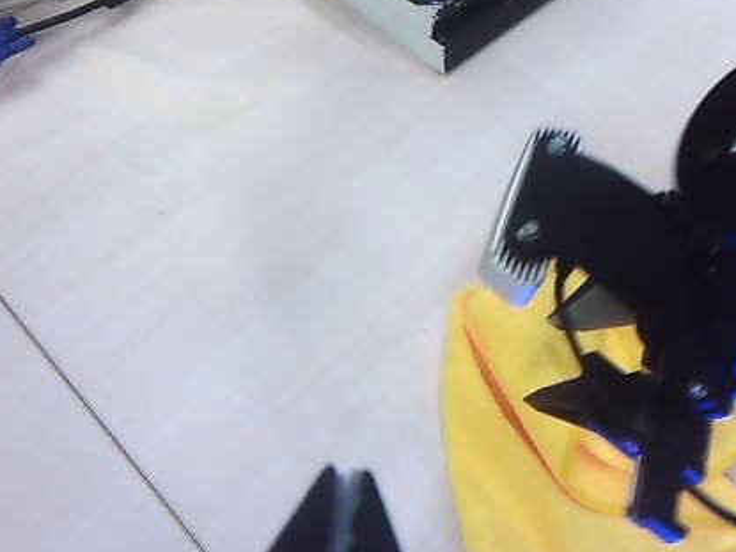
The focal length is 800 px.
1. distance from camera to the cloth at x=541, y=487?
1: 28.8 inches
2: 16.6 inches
2
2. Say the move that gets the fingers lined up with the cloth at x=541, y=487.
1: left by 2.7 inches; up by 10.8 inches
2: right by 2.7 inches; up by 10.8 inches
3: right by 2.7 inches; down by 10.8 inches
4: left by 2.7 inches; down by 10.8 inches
3
